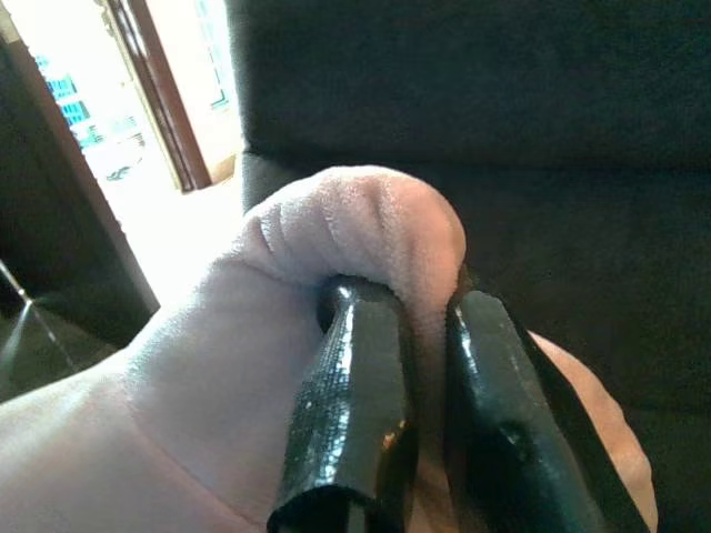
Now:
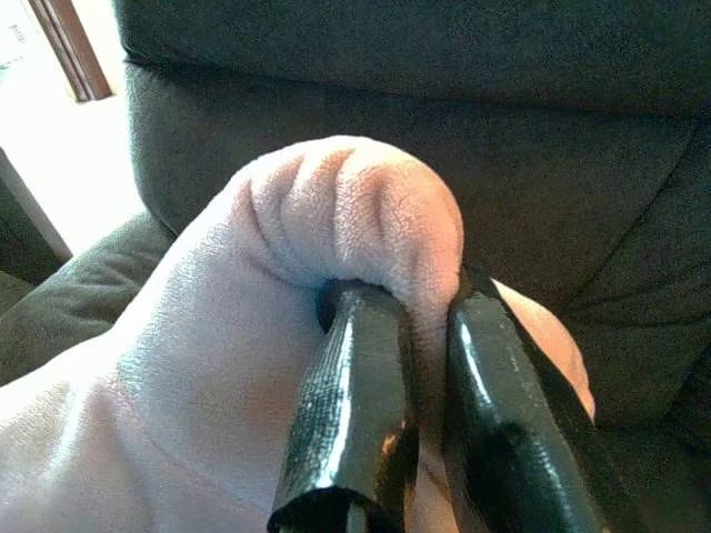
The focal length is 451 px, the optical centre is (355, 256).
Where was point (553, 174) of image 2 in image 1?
out of view
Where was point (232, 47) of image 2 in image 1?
[349, 132]
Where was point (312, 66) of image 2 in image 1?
[428, 145]
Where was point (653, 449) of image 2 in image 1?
out of view
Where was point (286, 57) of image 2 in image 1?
[402, 138]
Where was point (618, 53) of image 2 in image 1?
out of view
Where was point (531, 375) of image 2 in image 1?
on the gripper
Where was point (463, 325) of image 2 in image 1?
on the gripper
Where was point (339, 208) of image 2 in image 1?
moved
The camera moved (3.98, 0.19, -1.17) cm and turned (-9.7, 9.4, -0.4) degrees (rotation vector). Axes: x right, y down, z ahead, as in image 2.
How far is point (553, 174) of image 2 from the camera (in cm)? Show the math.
In image 1: out of view, so can't triangulate
Estimated depth ≈ 39.1 cm
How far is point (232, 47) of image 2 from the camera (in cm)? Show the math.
In image 1: (349, 132)
Lens distortion: small
Without the rotation = (349, 132) rotated by (9.7, -9.4, 0.4) degrees = (272, 42)
Parallax in x = 272 - 232 = 40 px
Pixels from centre = 272 - 355 = -83 px
Depth = (focal length * move right - pixels from centre * move ahead) / parallax = (451 * 3.98 - (-83) * (-1.17)) / 40 = (1794.98 - 97.11) / 40 = 1697.87 / 40 = 42.4 cm
